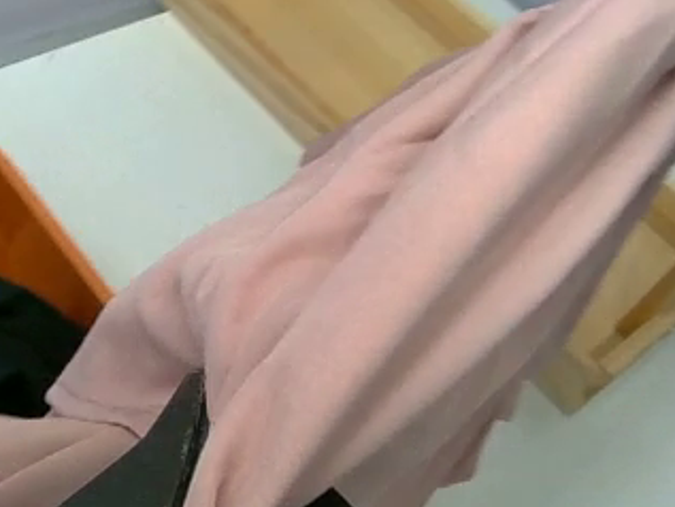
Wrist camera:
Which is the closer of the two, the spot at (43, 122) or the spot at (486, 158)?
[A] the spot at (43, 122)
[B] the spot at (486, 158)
B
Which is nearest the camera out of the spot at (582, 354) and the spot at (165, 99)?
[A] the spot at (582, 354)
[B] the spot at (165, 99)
A
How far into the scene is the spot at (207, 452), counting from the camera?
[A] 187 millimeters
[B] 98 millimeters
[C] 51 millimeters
B
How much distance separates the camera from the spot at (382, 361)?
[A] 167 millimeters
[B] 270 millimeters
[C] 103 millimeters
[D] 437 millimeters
C
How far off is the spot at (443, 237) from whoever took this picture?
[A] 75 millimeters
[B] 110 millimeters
B
